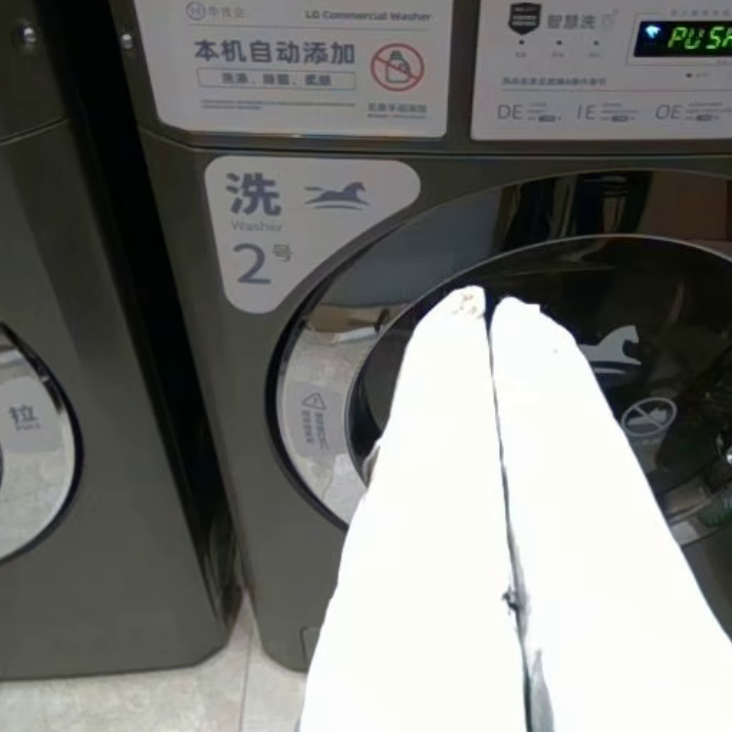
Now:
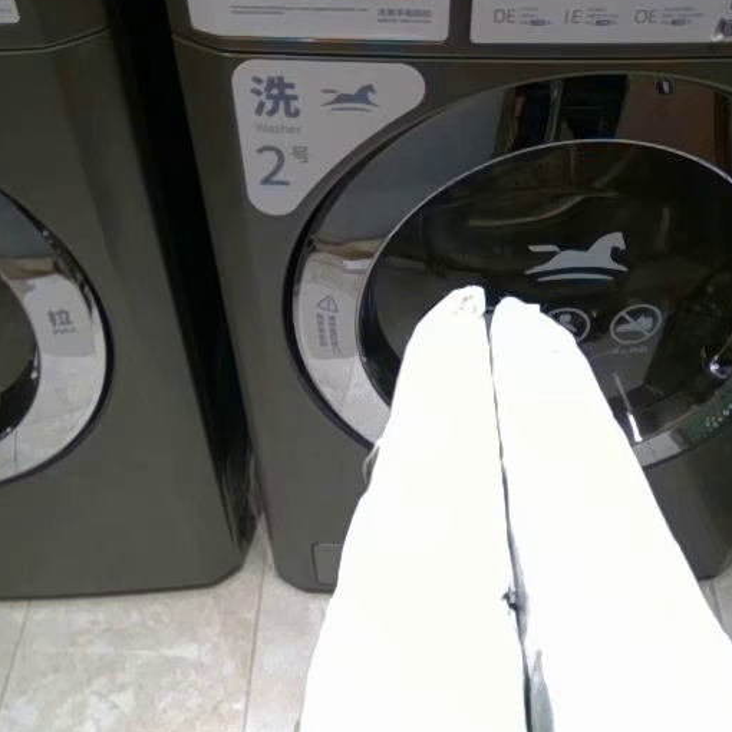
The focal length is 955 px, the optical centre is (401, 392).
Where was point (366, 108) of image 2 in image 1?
[355, 206]
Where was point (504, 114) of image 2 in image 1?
[508, 210]
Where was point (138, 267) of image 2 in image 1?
[107, 361]
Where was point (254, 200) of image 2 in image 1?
[232, 298]
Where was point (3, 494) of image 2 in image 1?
out of view
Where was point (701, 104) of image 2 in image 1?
[726, 199]
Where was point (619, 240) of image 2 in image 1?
[632, 333]
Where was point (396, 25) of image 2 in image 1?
[388, 120]
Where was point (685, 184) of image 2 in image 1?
[705, 278]
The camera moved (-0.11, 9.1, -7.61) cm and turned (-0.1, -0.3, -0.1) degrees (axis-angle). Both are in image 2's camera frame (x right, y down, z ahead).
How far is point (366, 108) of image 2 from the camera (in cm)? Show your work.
Match in image 1: (355, 206)
Lens distortion: small
Corrected for the turn = (355, 206) rotated by (0.1, 0.3, 0.1) degrees = (360, 204)
Shift in y = 204 - 108 = 96 px
Pixels from centre = 204 - 392 = -188 px
Depth = (focal length · move down - pixels from centre · move ahead) / shift = (955 · 9.1 - (-188) · (-7.61)) / 96 = (8690.5 - 1430.68) / 96 = 7259.82 / 96 = 75.6 cm
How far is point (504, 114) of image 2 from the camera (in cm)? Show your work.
Match in image 1: (508, 210)
Lens distortion: small
Corrected for the turn = (508, 210) rotated by (0.1, 0.3, 0.1) degrees = (513, 208)
Shift in y = 208 - 114 = 94 px
Pixels from centre = 208 - 392 = -184 px
Depth = (focal length · move down - pixels from centre · move ahead) / shift = (955 · 9.1 - (-184) · (-7.61)) / 94 = (8690.5 - 1400.24) / 94 = 7290.26 / 94 = 77.6 cm
